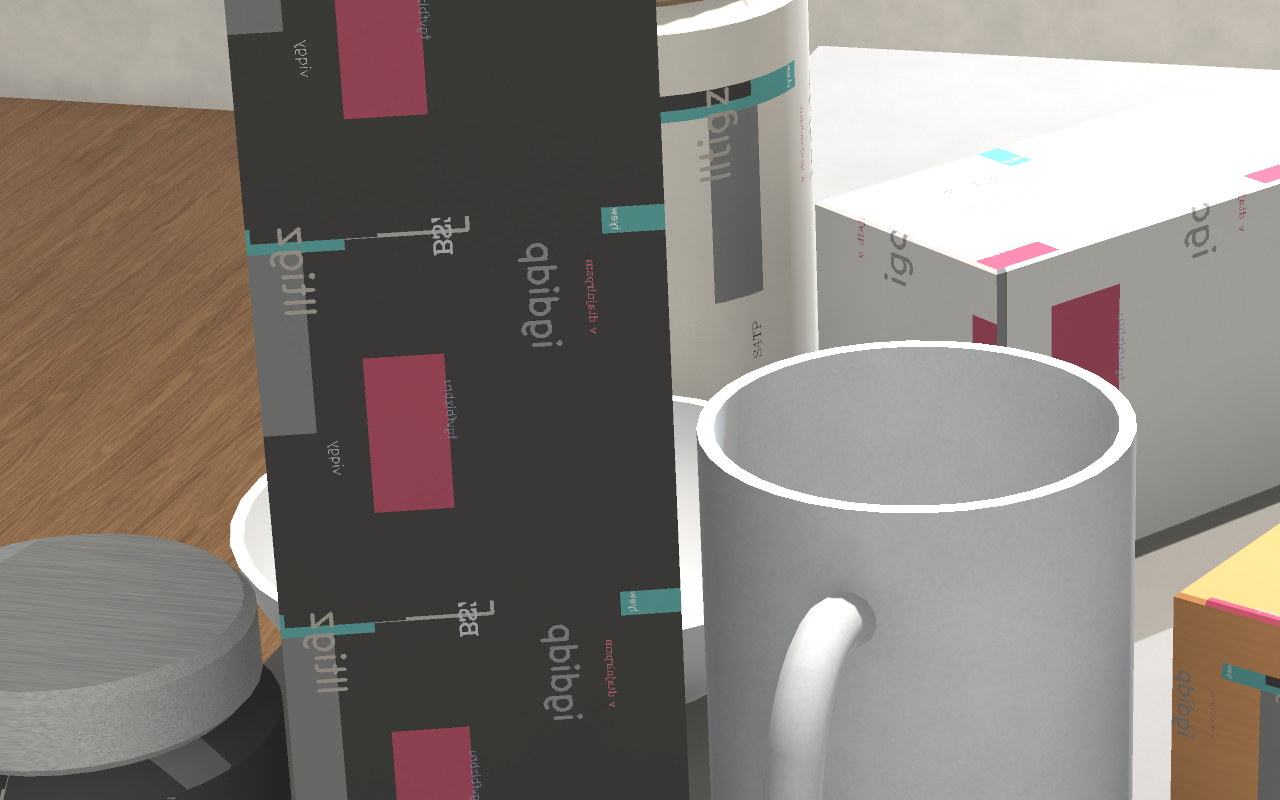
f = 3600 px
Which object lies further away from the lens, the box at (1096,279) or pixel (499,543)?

the box at (1096,279)

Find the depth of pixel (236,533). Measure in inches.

30.7 inches

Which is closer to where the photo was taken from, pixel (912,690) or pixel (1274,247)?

pixel (912,690)

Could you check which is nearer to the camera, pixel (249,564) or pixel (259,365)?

pixel (259,365)

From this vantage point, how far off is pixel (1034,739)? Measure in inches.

24.8 inches

